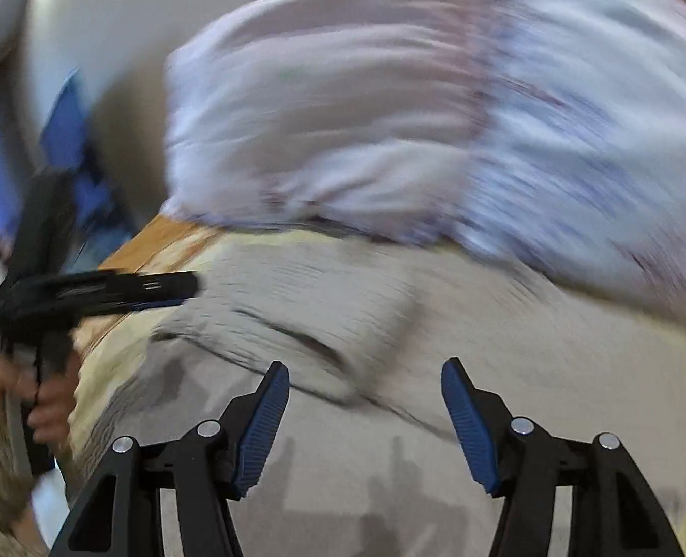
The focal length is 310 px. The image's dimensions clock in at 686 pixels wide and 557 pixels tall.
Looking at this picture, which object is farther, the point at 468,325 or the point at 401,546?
the point at 468,325

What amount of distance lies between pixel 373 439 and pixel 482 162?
10.30 inches

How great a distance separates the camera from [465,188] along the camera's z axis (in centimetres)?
30.1

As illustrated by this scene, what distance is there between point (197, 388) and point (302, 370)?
96mm

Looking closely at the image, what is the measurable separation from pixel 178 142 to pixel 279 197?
23.7 cm

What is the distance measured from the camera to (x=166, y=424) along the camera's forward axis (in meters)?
0.21

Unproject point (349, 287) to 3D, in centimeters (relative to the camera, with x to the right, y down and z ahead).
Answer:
(0.6, 0.9, 30.3)

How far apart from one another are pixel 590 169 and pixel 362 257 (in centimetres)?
24.2

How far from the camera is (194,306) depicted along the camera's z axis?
0.31m

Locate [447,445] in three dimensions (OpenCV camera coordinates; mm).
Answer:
(64, 105, 169)

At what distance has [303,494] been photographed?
0.16m

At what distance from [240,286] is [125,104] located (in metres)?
0.79

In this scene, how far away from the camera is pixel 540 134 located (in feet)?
0.69

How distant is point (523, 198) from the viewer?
23.8 cm

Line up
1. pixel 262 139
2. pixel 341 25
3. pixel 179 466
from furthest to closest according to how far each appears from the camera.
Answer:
pixel 262 139 → pixel 341 25 → pixel 179 466

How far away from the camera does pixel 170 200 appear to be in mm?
601

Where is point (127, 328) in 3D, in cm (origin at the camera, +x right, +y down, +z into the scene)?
(-27.7, 6.1, 32.8)

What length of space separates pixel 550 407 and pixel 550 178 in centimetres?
18.7

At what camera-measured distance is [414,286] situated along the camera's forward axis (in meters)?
0.29

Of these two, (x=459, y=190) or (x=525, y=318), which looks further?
(x=459, y=190)

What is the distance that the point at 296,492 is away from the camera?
0.16 metres

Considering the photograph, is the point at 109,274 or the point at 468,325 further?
the point at 468,325

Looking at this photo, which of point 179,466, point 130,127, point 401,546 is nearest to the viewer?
point 179,466
